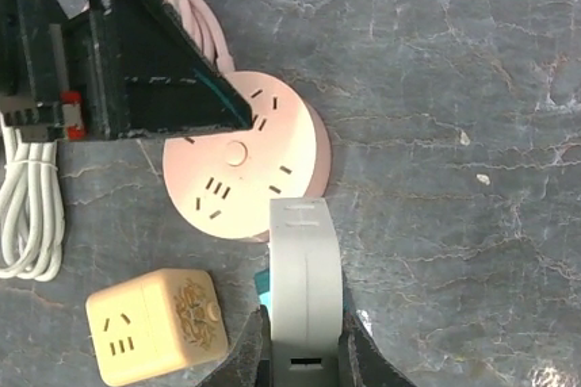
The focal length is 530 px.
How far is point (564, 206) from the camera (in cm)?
28.4
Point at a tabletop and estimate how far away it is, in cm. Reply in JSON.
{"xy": [564, 196], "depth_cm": 28.4}
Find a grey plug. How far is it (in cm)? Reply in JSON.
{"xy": [304, 264], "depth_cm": 12.1}
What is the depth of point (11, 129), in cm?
37.1
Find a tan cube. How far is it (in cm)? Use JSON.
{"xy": [151, 325], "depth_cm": 29.2}
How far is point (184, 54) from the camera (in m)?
0.24
